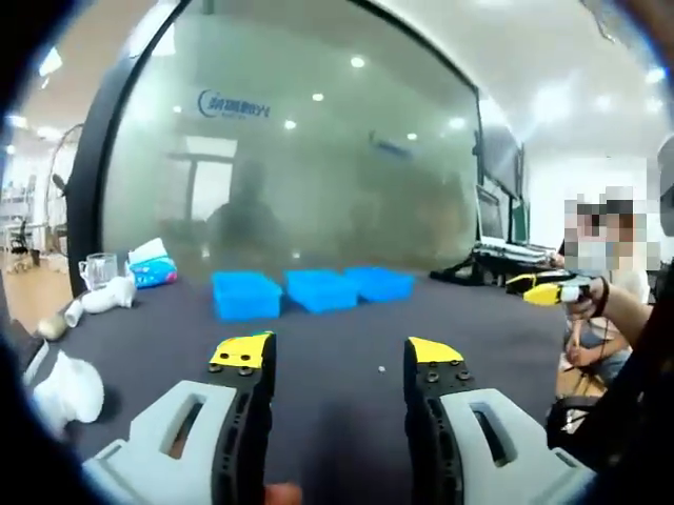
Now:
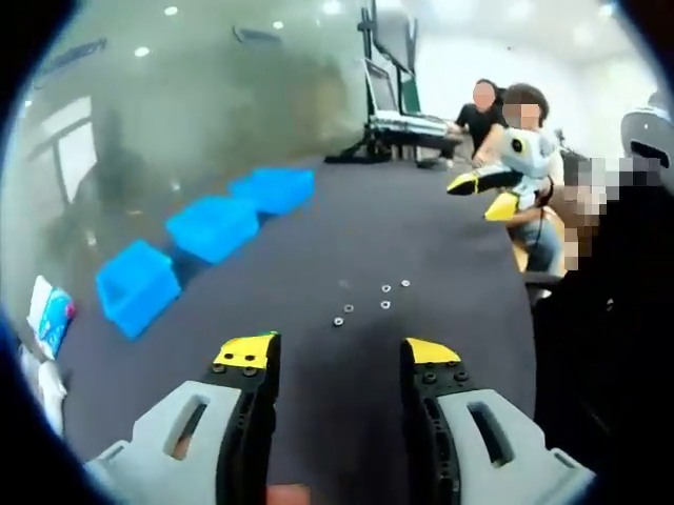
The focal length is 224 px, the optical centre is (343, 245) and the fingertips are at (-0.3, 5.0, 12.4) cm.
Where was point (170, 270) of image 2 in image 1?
[277, 298]
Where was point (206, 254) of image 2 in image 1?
[308, 304]
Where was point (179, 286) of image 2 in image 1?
[279, 313]
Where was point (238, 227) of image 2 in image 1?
[340, 296]
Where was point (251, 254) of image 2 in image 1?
[343, 317]
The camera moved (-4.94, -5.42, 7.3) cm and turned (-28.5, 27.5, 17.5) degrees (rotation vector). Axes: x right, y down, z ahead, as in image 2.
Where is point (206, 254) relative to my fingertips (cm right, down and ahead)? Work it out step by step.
Match in image 1: (308, 304)
Lens distortion: significant, but it mostly cancels in the depth
Corrected for the turn = (308, 304) rotated by (28.5, -27.5, -17.5) degrees = (186, 219)
Parallax in y = 219 - 254 = -35 px
Pixels from centre = 219 - 245 = -26 px
Depth = (focal length × move down - pixels from centre × move ahead) / parallax = (224 × (-5.42) - (-26) × 7.3) / (-35) = (-1214.08 - (-189.8)) / (-35) = -1024.28 / (-35) = 29.3 cm
Right of the camera ≈ -20.6 cm
Down from the camera ≈ 1.3 cm
Offset = (right, down, depth) - fingertips = (-20.6, 1.3, 29.3) - (-0.3, 5.0, 12.4) = (-20.3, -3.7, 16.9) cm
Between the fingers? no
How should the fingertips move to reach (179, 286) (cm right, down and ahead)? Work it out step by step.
Match in image 1: (279, 313)
Lens distortion: significant, but it mostly cancels in the depth
Corrected for the turn = (279, 313) rotated by (28.5, -27.5, -17.5) degrees = (153, 241)
Parallax in y = 241 - 286 = -45 px
Pixels from centre = 241 - 245 = -4 px
Depth = (focal length × move down - pixels from centre × move ahead) / parallax = (224 × (-5.42) - (-4) × 7.3) / (-45) = (-1214.08 - (-29.2)) / (-45) = -1184.88 / (-45) = 26.3 cm
Right of the camera ≈ -24.4 cm
Down from the camera ≈ 6.1 cm
Offset = (right, down, depth) - fingertips = (-24.4, 6.1, 26.3) - (-0.3, 5.0, 12.4) = (-24.1, 1.1, 13.9) cm
Between the fingers? no
